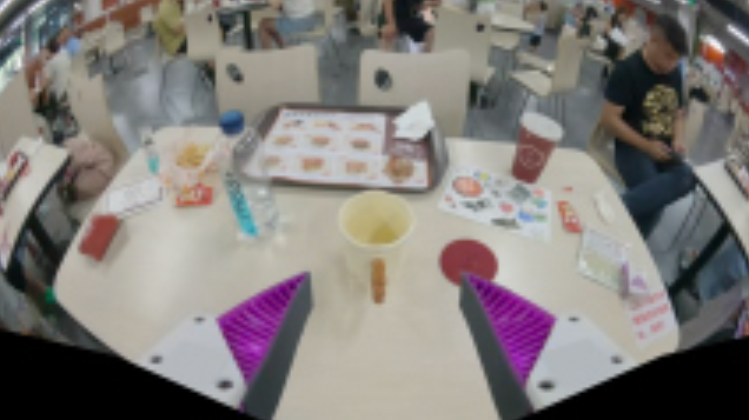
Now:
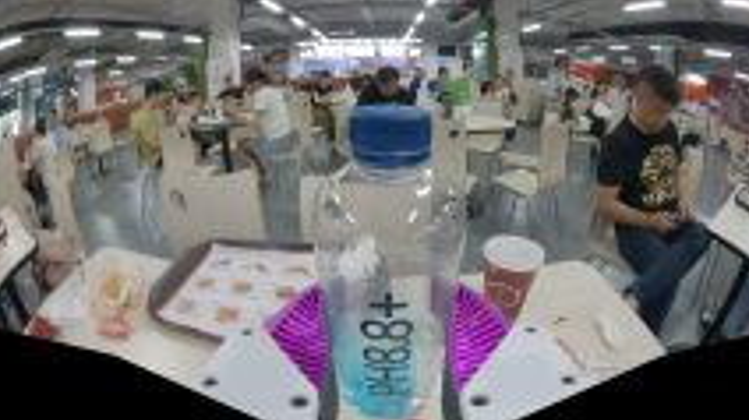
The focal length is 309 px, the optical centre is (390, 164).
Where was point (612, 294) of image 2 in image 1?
[607, 185]
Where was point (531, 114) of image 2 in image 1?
[549, 22]
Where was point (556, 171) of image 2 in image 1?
[568, 80]
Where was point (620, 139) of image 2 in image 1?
[630, 68]
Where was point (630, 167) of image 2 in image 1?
[635, 95]
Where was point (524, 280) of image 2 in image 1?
[548, 147]
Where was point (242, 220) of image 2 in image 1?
[299, 88]
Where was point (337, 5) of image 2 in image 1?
out of view
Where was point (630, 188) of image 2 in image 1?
[633, 112]
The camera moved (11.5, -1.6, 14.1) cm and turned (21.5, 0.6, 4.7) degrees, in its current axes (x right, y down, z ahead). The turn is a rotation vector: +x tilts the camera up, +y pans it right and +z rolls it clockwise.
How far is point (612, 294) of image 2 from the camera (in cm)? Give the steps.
In image 1: (607, 185)
Lens distortion: too large to triangulate
Estimated depth ≈ 41.6 cm
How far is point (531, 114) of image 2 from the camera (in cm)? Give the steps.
In image 1: (549, 22)
Lens distortion: too large to triangulate
Estimated depth ≈ 595.4 cm
